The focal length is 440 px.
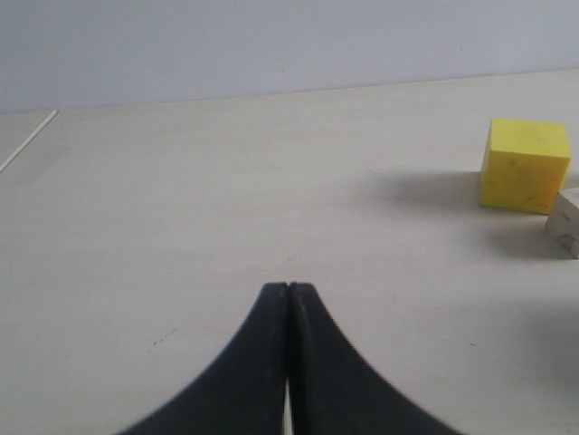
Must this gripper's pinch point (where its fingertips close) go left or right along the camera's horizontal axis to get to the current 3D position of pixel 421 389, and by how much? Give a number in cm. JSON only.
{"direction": "right", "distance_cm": 8.0}

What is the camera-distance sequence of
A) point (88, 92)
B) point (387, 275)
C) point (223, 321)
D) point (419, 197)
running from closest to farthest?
point (223, 321), point (387, 275), point (419, 197), point (88, 92)

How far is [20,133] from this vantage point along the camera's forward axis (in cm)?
62.4

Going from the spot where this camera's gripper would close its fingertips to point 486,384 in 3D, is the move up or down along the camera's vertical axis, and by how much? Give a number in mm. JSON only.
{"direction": "down", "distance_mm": 82}

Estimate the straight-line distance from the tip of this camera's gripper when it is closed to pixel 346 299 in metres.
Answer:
0.23

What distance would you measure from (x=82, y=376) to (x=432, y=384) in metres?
0.23

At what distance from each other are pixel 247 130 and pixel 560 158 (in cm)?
35.1

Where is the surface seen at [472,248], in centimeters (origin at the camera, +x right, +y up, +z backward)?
(15.2, -4.2, -36.9)

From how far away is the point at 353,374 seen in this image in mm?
75

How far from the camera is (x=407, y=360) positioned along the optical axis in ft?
0.96

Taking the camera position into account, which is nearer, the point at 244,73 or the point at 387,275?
the point at 387,275

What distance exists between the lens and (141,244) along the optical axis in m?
0.41

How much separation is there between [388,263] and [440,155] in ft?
0.59

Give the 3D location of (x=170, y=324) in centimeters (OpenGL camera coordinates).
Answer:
(-8.7, -9.4, -33.1)

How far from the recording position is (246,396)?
2.65 inches

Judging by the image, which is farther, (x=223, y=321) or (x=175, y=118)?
(x=175, y=118)

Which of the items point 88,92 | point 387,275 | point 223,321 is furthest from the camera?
point 88,92

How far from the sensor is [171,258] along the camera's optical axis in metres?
0.39

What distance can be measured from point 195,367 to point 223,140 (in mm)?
319

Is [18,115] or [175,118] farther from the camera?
[18,115]

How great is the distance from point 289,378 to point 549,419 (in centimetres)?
22.8

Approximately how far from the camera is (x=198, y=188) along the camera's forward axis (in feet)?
1.56

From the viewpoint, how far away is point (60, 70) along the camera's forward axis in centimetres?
64.4

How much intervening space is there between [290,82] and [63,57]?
12.67 inches

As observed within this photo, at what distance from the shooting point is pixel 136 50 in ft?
2.06

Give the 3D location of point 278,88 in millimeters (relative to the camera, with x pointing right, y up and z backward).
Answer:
(-14, 161, -660)

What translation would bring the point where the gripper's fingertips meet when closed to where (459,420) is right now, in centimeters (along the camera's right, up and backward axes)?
(9.7, -9.6, -13.9)
